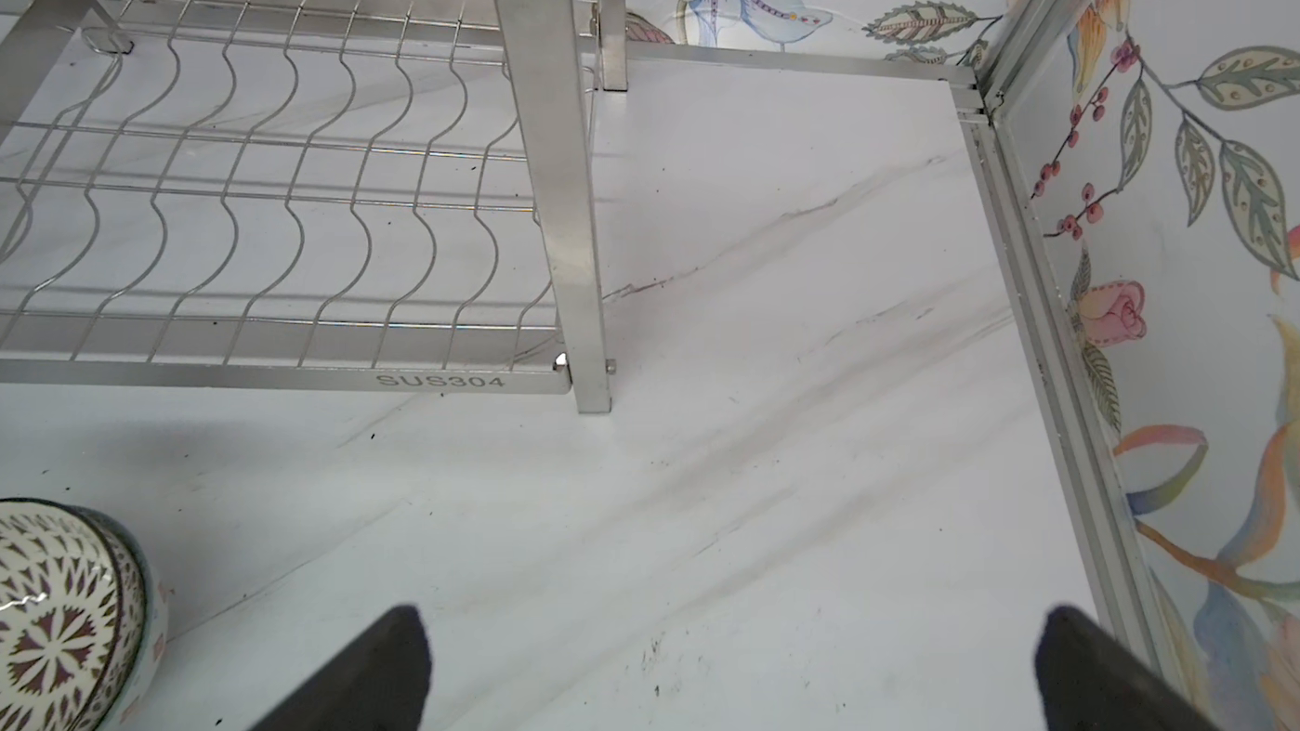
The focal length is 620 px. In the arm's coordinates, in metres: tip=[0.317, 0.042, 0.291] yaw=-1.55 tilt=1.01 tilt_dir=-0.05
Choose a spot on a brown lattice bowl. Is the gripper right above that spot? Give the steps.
Brown lattice bowl: at (10, 606)
Going straight down, the gripper lands at: (661, 673)
Error right in the picture ≈ -0.309 m
Error up in the picture ≈ 0.026 m
Picture right, in the arm's axes = (cos(yaw), sin(yaw)) = (cos(-1.55), sin(-1.55)) = (0.021, -1.000)
Picture up, in the arm's axes = (-sin(yaw), cos(yaw)) = (1.000, 0.021)
Move = error right × picture right + error up × picture up = -0.309 × (0.021, -1.000) + 0.026 × (1.000, 0.021) = (0.020, 0.310) m
Goal = tip + move = (0.317, 0.042) + (0.020, 0.310) = (0.337, 0.352) m
Length of the move = √(0.020² + 0.310²) = 0.311 m
Lined up (within 0.02 m)? 0.311 ≥ 0.02, so no
